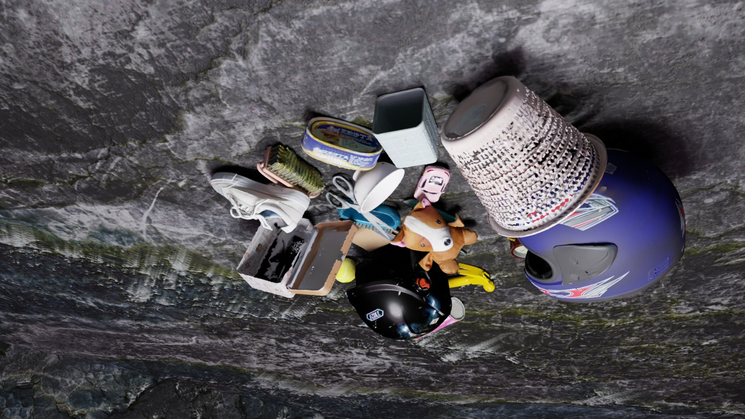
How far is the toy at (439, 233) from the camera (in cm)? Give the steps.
Edges: (398, 233), (458, 270)
Physical span across the line of sight ≈ 15.4 cm
Apparent span = √((458 − 398)² + (270 − 233)²) = 70 px
Focal length ≈ 530 px
Distance from the camera = focal length × physical span / apparent span = 530 × 15.4 / 70 = 116.6 cm
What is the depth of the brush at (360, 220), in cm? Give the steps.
Edges: (341, 218), (400, 216)
Physical span across the line of sight ≈ 13.1 cm
Apparent span = √((400 − 341)² + (218 − 216)²) = 59 px
Distance from the camera = focal length × physical span / apparent span = 530 × 13.1 / 59 = 117.7 cm
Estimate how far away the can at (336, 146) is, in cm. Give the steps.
Edges: (304, 131), (379, 156)
Physical span across the line of sight ≈ 14.6 cm
Apparent span = √((379 − 304)² + (156 − 131)²) = 79 px
Distance from the camera = focal length × physical span / apparent span = 530 × 14.6 / 79 = 97.9 cm
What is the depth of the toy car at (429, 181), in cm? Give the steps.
Edges: (441, 166), (425, 202)
Physical span across the line of sight ≈ 8.0 cm
Apparent span = √((441 − 425)² + (202 − 166)²) = 39 px
Distance from the camera = focal length × physical span / apparent span = 530 × 8.0 / 39 = 108.7 cm
